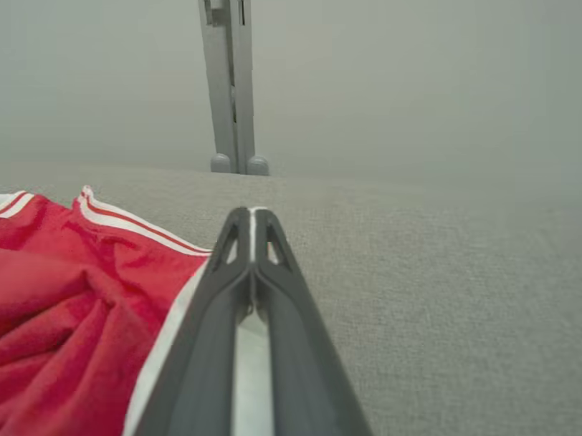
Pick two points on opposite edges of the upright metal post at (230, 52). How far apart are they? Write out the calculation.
Actual size ≈ 7.9 cm
Edge pixels: (204, 55), (252, 51)
Size in pixels = √((252 - 204)² + (55 - 51)²) = 48 px
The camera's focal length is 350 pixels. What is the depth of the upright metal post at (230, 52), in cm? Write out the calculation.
Distance from the camera = focal length × actual size / size in pixels = 350 × 7.9 / 48 = 57.6 cm
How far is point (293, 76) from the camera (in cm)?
57.1
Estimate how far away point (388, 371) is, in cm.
18.1
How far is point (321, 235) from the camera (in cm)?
27.9
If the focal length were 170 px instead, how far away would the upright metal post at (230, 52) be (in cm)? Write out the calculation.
Distance from the camera = focal length × actual size / size in pixels = 170 × 7.9 / 48 = 28.0 cm
